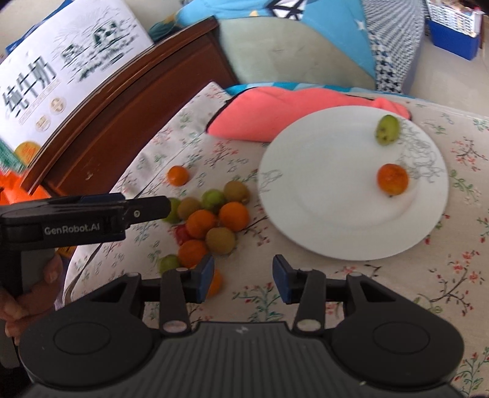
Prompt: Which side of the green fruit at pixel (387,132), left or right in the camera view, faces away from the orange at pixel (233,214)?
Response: right

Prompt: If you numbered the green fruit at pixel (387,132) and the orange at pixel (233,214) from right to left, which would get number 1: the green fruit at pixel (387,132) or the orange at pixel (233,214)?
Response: the green fruit

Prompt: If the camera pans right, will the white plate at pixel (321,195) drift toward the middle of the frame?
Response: yes

